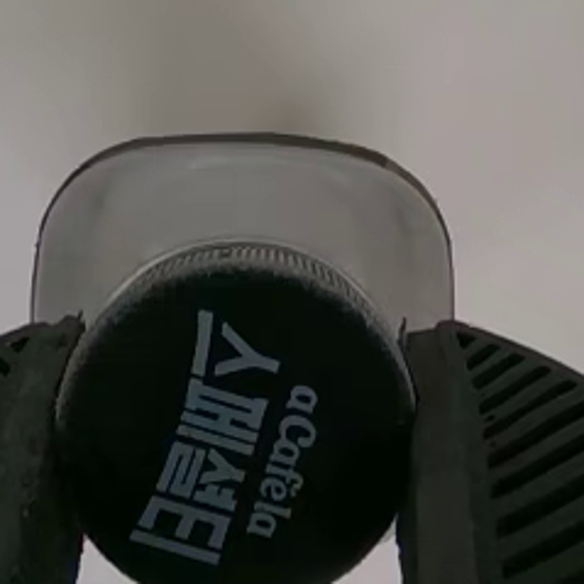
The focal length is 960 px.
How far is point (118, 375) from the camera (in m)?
0.100
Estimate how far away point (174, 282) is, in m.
0.098
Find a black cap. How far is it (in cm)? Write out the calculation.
Location: (233, 404)
Edges: (57, 426), (409, 426)
Size in the image = 409 − 57 = 352 px
Real size ≈ 3.7 cm
Depth = focal length × real size ÷ size in the image = 960 × 3.7 ÷ 352 = 10.1 cm
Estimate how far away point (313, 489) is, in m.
0.103
